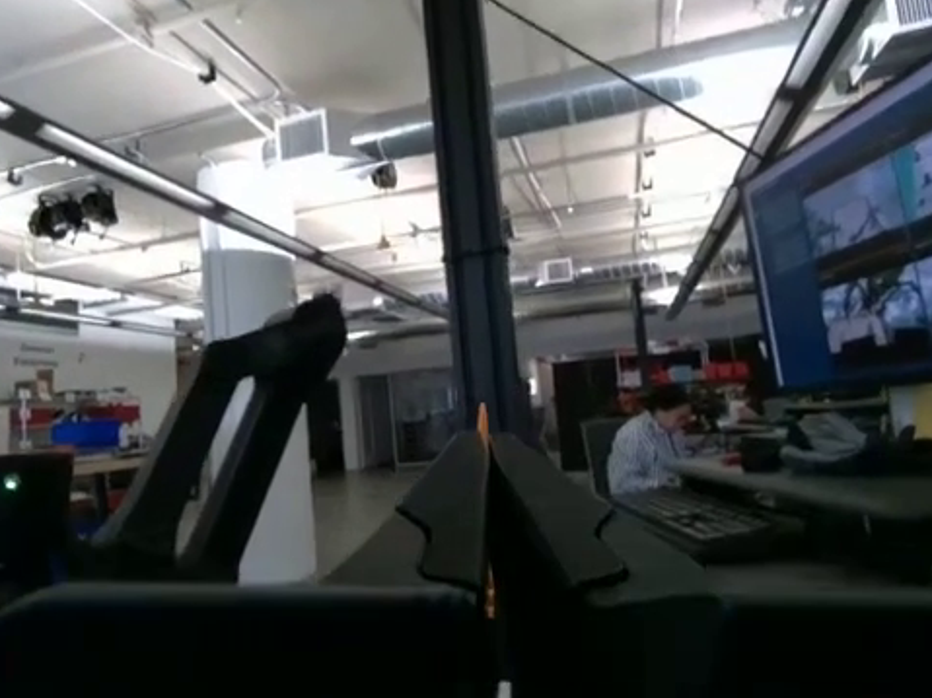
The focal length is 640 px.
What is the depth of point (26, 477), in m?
0.398
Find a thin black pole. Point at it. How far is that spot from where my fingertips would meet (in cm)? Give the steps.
Where the fingertips would meet: at (487, 458), depth ≈ 10.9 cm
Thin black pole: at (485, 368), depth ≈ 40.3 cm
Forward = object depth - fingertip depth = 40.3 - 10.9 = 29.4 cm
Right of the fingertips ≈ 2.7 cm
Down from the fingertips ≈ -0.7 cm
Total distance = √(forward² + right² + down²) = √(29.4² + 2.7² + (-0.7)²) = 29.5 cm
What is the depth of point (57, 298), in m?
5.440
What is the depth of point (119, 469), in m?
3.166
